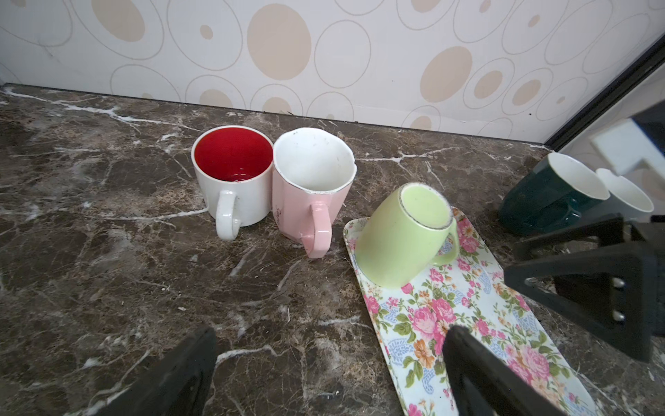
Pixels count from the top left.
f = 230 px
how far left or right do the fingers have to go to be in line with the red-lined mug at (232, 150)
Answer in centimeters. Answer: Left by 12.0 cm.
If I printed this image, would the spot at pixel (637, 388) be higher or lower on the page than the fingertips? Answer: Lower.
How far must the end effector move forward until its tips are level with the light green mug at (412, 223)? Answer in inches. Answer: 4.9 in.
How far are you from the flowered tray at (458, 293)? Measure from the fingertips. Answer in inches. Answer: 10.6 in.
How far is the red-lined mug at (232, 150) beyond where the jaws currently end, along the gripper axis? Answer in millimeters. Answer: 222 mm.
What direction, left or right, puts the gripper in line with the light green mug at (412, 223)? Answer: Right.
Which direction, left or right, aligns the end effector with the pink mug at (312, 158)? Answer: Left.
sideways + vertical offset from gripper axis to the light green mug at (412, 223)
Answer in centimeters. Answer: Right by 7.6 cm / down by 2.1 cm.
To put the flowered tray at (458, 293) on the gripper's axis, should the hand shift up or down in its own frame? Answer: Down.
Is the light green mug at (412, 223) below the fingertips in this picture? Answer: No.
